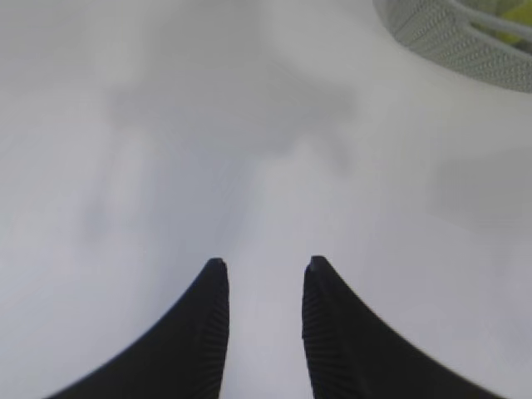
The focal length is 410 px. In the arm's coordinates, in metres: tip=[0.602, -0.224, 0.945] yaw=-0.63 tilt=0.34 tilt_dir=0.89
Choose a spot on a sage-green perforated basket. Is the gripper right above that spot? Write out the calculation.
Sage-green perforated basket: pixel (450, 36)
Spot straight below the gripper: (255, 200)
Gap right in the picture ≈ 0.108 m
Gap up in the picture ≈ 0.096 m
Picture right, in the arm's axes = (cos(yaw), sin(yaw)) = (cos(-0.63), sin(-0.63)) = (0.808, -0.589)
Picture up, in the arm's axes = (-sin(yaw), cos(yaw)) = (0.589, 0.808)
Move = gap right × picture right + gap up × picture up = 0.108 × (0.808, -0.589) + 0.096 × (0.589, 0.808) = (0.144, 0.014) m
Target = tip + move = (0.602, -0.224) + (0.144, 0.014) = (0.746, -0.210) m
Length of the move = √(0.144² + 0.014²) = 0.145 m
Lined up (within 0.02 m)? 0.145 ≥ 0.02, so no
